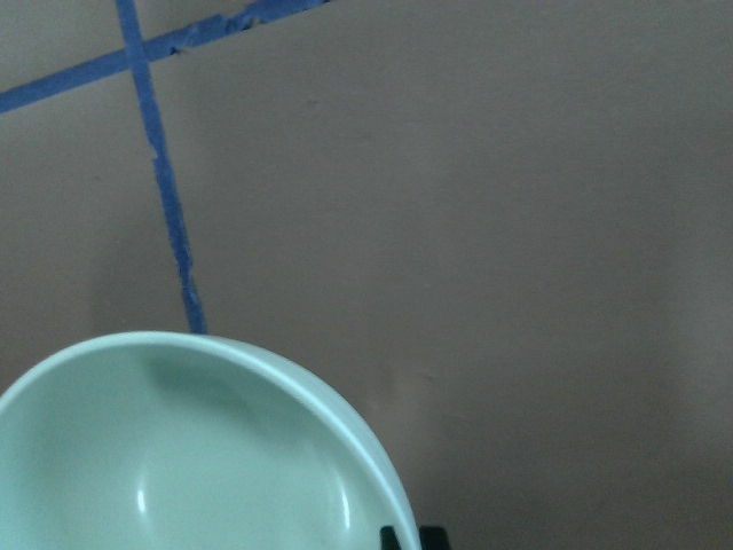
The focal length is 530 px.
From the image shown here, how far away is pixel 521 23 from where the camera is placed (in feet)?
0.650

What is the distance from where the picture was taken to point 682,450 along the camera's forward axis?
0.202 meters

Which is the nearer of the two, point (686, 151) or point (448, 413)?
point (686, 151)

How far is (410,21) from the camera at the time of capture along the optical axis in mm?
209

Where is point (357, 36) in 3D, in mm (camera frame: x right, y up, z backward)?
(-4, 96, -215)

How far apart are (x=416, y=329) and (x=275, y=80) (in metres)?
0.122

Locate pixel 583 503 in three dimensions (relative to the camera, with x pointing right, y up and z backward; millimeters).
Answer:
(88, -94, -215)

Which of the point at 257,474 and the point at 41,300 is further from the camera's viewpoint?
the point at 41,300

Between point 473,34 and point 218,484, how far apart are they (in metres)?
0.192

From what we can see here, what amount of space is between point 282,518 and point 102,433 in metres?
0.070

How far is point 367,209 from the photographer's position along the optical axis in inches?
8.82

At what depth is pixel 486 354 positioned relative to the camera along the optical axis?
0.218 metres

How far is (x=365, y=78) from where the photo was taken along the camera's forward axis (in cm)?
21.7

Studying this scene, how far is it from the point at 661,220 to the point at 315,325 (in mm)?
145

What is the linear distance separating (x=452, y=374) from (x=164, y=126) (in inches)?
6.77

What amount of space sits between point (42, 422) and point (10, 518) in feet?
0.117

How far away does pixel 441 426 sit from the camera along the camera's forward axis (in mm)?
227

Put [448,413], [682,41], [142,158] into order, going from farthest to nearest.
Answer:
[142,158] → [448,413] → [682,41]

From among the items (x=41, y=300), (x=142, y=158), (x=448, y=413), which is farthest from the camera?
(x=41, y=300)

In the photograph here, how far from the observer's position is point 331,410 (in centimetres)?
16.8

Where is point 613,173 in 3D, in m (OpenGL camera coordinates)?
(0.091, 0.037, -0.196)

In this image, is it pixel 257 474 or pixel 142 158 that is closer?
pixel 257 474

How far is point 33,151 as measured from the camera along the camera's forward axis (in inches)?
10.51
